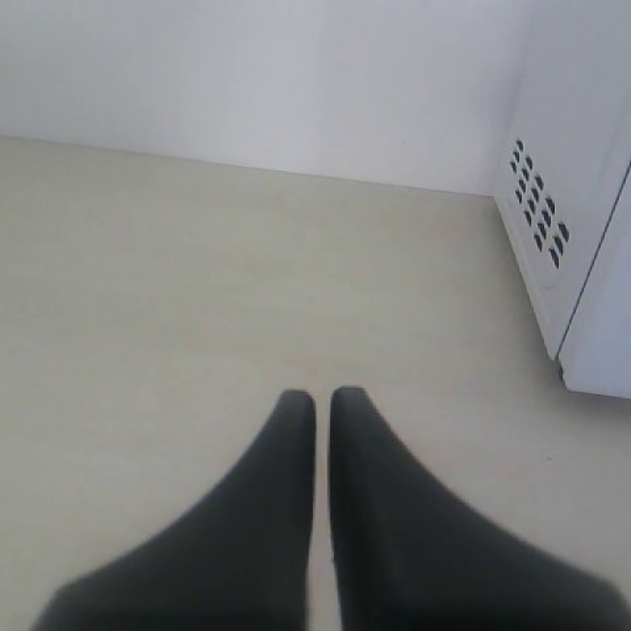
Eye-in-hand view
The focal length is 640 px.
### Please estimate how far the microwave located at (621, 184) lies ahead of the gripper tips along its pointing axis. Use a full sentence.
The fingertips would come level with the microwave located at (621, 184) after a forward move of 26.1 cm.

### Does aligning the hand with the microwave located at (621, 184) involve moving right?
yes

